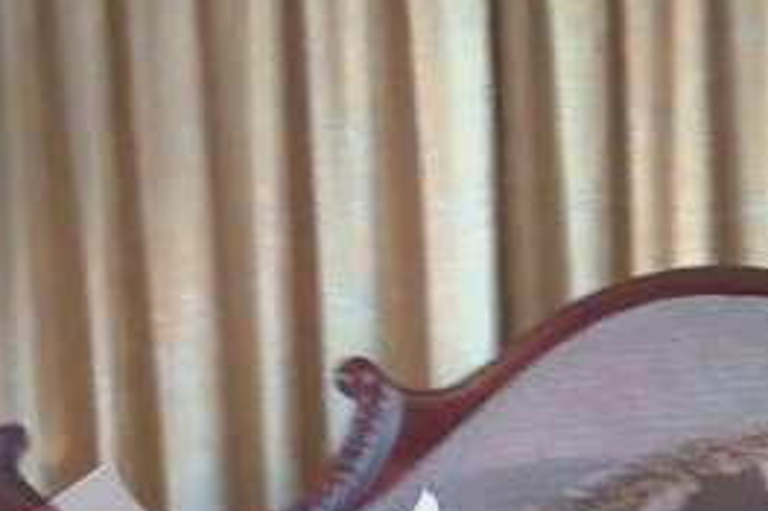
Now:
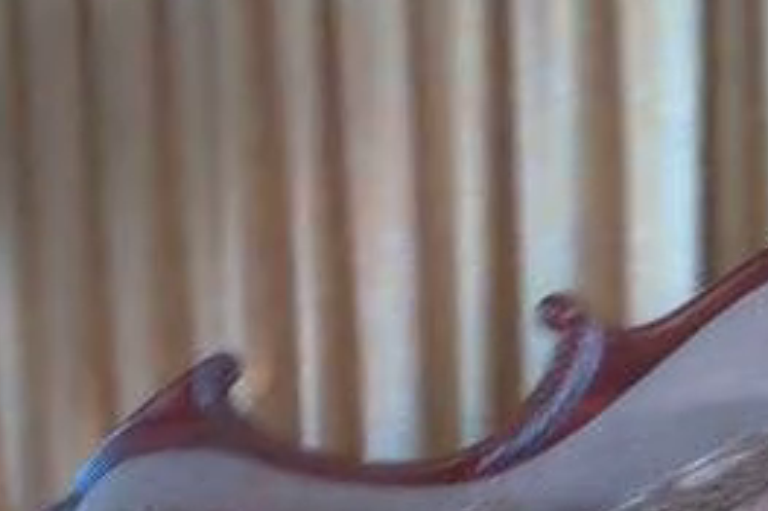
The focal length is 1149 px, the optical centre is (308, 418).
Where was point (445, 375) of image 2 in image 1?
[248, 440]
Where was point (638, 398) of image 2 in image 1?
[439, 464]
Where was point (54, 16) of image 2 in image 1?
out of view
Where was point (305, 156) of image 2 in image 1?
[98, 215]
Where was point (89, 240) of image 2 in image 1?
out of view
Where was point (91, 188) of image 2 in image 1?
out of view
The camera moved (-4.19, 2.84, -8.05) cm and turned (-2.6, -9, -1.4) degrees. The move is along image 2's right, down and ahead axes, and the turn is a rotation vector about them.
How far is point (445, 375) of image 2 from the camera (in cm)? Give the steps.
Match in image 1: (248, 440)
Lens distortion: small
Corrected for the turn = (248, 440) rotated by (2.6, 9, 1.4) degrees = (429, 388)
Shift in x = 429 - 445 = -16 px
Pixels from centre = 429 - 308 = 121 px
Depth = (focal length * move right - pixels from centre * move ahead) / shift = (1149 * (-4.19) - 121 * (-8.05)) / (-16) = (-4814.31 - (-974.05)) / (-16) = -3840.26 / (-16) = 240.0 cm
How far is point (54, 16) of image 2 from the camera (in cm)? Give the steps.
Match in image 1: out of view, so can't triangulate
Depth ≈ 248.3 cm
